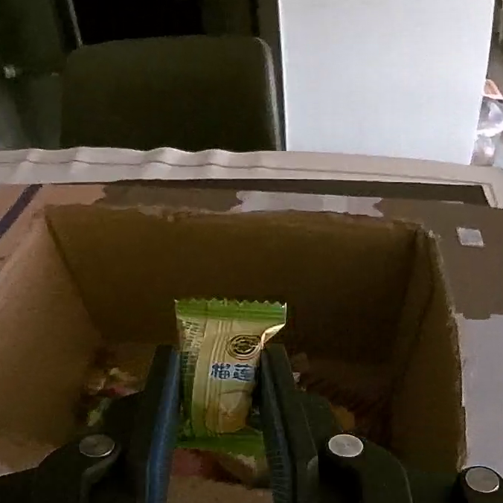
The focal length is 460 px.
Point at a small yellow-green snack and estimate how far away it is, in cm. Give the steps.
Pixel: (222, 335)
Opposite edges: (230, 300), (230, 432)
Size in the image = 432 - 300 = 132 px
True size ≈ 3.3 cm
Distance from the camera = focal length × true size / size in the image = 460 × 3.3 / 132 = 11.5 cm
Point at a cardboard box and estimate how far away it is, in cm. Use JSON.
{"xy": [90, 285], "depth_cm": 29.6}
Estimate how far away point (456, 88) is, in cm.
148.0
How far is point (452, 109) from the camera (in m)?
1.541
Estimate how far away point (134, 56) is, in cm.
66.4
